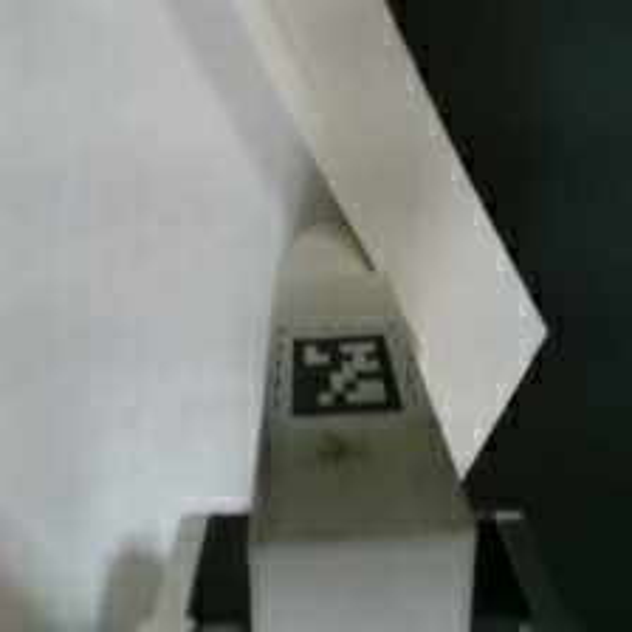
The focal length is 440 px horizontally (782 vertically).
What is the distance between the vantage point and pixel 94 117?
0.134 meters

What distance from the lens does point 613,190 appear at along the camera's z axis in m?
0.153

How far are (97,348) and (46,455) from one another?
0.030 metres

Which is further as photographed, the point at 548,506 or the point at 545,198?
the point at 548,506

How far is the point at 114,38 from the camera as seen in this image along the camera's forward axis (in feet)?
0.428

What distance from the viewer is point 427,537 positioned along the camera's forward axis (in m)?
0.060

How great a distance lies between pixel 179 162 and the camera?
0.138 m

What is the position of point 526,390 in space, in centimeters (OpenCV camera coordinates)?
(7.6, 1.7, 16.5)

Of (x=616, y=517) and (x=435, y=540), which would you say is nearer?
(x=435, y=540)

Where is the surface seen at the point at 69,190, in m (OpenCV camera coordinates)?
(-0.077, -0.021, 0.137)

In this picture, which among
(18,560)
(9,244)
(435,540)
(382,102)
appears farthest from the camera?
(18,560)

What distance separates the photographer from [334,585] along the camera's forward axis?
6.0 cm

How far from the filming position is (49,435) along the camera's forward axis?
5.97 inches

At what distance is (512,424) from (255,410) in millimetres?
95

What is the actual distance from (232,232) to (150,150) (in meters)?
0.028

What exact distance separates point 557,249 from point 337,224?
7.8cm

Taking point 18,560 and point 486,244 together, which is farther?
point 18,560

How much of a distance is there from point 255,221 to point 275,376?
0.219 ft

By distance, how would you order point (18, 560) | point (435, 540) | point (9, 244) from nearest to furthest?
point (435, 540) → point (9, 244) → point (18, 560)

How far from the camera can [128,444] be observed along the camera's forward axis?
0.507 feet

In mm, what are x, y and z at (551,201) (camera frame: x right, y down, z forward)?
(79, -21, 152)

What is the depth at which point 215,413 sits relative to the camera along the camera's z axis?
0.155 metres
